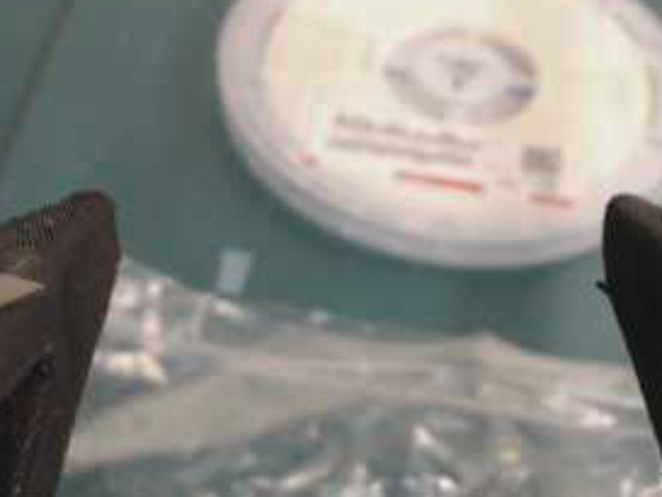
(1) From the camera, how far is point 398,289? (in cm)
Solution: That's 46.4 cm.
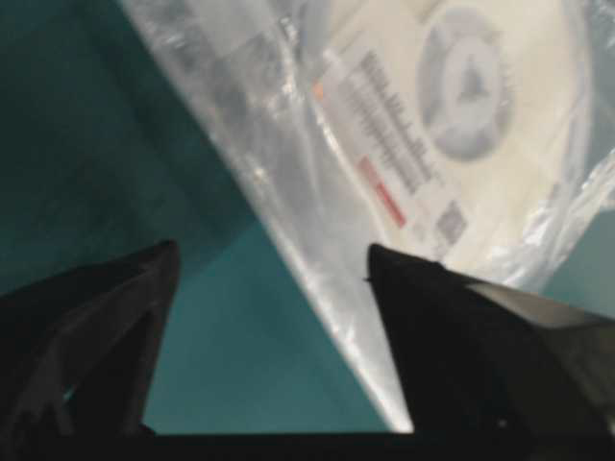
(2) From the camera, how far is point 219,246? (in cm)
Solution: That's 16.9 cm.
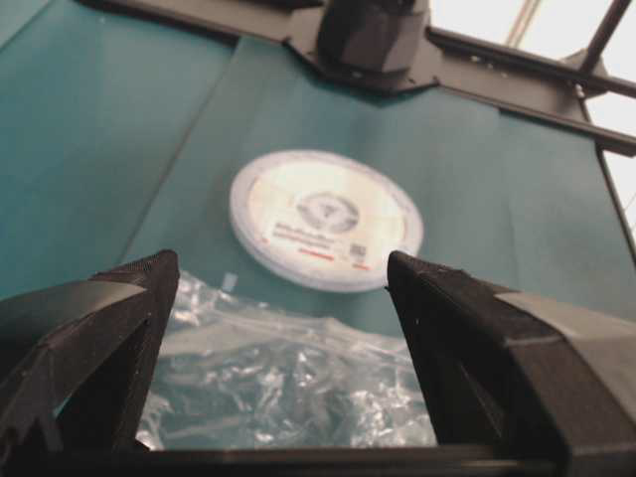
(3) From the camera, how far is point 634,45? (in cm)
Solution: That's 84.5 cm.
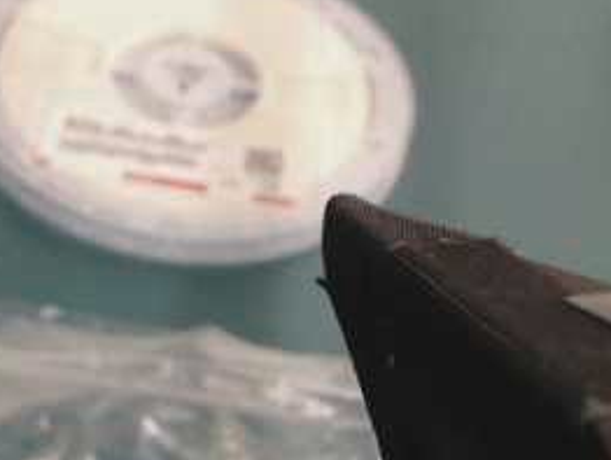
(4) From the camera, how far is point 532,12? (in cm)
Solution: That's 59.5 cm.
